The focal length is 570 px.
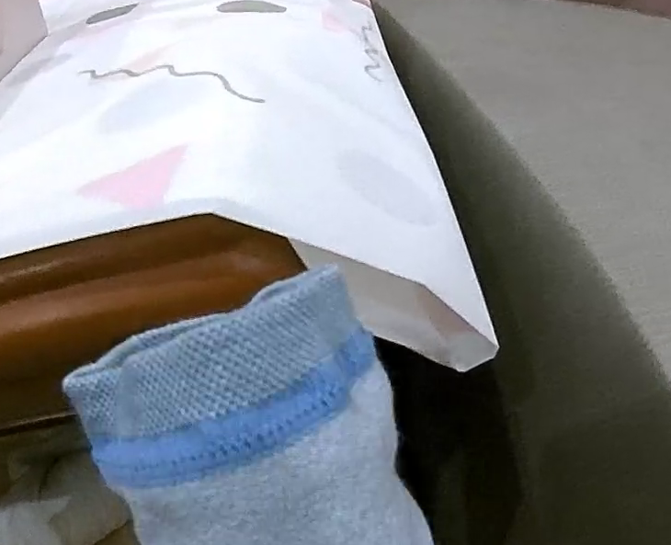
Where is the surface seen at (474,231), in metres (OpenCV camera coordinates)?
(0.055, -0.018, 0.221)

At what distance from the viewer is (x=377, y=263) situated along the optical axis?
121 millimetres

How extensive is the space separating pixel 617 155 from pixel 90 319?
0.587 feet

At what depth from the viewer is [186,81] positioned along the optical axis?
0.159 meters

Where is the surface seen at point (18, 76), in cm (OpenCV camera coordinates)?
(-13.4, -9.3, 21.1)

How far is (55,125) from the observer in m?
0.151

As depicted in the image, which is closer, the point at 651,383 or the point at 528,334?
the point at 651,383

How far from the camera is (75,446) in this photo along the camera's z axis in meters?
0.278

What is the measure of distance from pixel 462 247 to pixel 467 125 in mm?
84

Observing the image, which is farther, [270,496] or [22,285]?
[22,285]

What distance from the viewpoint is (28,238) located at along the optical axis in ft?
0.337

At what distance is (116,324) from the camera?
4.26 inches

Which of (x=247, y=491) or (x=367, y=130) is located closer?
(x=247, y=491)

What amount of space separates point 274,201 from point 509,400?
0.136m

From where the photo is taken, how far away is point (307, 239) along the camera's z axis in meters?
0.114

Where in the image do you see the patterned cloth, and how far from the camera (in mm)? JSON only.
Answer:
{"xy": [226, 129], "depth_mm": 132}

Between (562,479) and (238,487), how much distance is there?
0.131 meters

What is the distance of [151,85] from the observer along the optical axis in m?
0.162

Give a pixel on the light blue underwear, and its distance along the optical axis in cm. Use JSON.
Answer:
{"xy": [281, 542], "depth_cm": 7.4}
